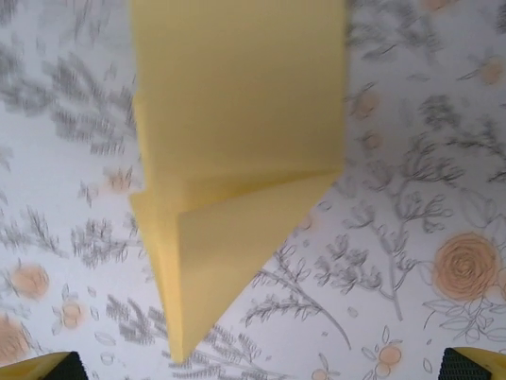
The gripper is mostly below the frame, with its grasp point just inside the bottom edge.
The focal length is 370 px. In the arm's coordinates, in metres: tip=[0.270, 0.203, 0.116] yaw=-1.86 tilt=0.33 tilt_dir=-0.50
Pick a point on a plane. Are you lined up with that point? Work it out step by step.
Plane: at (238, 141)
Where the gripper would land: (247, 271)
Error right in the picture ≈ -0.002 m
Error up in the picture ≈ 0.067 m
Picture right, in the arm's axes = (cos(yaw), sin(yaw)) = (cos(-1.86), sin(-1.86)) = (-0.285, -0.958)
Picture up, in the arm's axes = (-sin(yaw), cos(yaw)) = (0.958, -0.285)
Move = error right · picture right + error up · picture up = -0.002 · (-0.285, -0.958) + 0.067 · (0.958, -0.285) = (0.065, -0.017) m
Target = tip + move = (0.270, 0.203) + (0.065, -0.017) = (0.335, 0.186) m
Length of the move = √(0.065² + (-0.017)²) = 0.067 m
Lined up (within 0.02 m)? 0.067 ≥ 0.02, so no
